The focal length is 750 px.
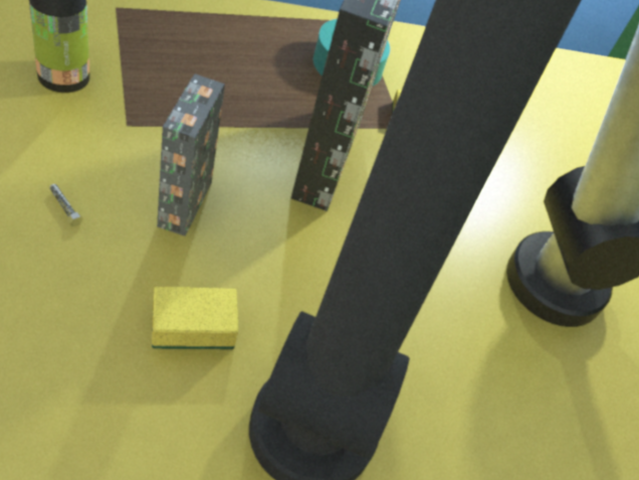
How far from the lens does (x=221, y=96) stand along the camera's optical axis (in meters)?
0.874

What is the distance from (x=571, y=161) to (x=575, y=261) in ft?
1.196

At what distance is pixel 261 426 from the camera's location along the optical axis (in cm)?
76.0

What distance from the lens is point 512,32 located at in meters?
0.425

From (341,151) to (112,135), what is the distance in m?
0.318

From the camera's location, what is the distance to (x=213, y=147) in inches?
36.54

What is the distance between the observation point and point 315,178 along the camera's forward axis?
0.970 m

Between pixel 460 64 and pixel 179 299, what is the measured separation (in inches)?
19.06

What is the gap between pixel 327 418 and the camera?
673mm

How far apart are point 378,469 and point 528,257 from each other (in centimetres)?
36.5

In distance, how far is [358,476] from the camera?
774mm

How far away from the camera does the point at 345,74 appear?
0.842 metres

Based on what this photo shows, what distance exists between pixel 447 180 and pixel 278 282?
45.3 centimetres

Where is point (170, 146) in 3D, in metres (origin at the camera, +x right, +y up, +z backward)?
(-0.162, 0.102, -0.827)

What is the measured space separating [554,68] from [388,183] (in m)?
0.938

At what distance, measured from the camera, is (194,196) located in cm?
90.9

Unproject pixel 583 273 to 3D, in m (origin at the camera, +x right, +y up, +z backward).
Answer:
(0.318, -0.040, -0.891)

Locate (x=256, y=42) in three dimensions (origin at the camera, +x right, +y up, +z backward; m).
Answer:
(-0.099, 0.312, -1.205)
